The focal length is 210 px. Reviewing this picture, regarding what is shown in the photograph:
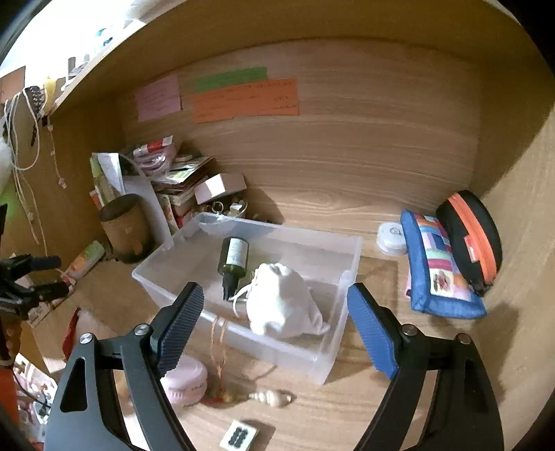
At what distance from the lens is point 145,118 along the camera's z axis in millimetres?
388

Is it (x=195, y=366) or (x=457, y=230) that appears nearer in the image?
(x=195, y=366)

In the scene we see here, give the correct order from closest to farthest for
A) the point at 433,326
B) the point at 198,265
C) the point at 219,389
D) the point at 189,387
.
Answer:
1. the point at 189,387
2. the point at 219,389
3. the point at 433,326
4. the point at 198,265

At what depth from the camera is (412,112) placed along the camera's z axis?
23.8 centimetres

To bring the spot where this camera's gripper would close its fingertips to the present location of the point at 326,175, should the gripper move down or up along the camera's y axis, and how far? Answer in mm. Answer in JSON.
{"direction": "up", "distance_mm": 133}

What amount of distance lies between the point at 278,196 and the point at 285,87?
202mm

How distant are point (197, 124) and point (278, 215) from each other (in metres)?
0.249

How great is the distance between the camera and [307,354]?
0.144m

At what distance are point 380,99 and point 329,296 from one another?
0.298 meters

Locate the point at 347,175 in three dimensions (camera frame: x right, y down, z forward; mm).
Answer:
(124, -95, 338)

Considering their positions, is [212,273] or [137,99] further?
[137,99]

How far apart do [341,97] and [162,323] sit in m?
0.343

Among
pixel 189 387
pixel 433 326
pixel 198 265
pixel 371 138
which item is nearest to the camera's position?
pixel 189 387

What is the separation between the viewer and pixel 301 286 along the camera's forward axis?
0.730ft

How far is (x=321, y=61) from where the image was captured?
243 mm

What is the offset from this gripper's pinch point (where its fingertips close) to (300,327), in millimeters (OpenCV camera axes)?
(24, 55, 61)

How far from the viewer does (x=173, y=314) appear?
7.6 centimetres

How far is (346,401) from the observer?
158mm

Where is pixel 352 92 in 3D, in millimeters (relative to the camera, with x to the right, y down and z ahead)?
(118, -208, 257)

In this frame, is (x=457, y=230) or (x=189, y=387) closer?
(x=189, y=387)

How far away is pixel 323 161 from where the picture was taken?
0.340 m

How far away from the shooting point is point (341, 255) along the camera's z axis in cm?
27.6

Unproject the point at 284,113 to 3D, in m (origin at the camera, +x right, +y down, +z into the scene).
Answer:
(0.017, -0.192, 0.313)

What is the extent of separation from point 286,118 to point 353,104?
111 mm

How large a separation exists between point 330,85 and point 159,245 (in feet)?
1.421

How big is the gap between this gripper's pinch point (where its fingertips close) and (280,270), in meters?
0.107

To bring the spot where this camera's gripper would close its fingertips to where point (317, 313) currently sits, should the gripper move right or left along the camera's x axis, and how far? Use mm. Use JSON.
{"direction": "right", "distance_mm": 44}
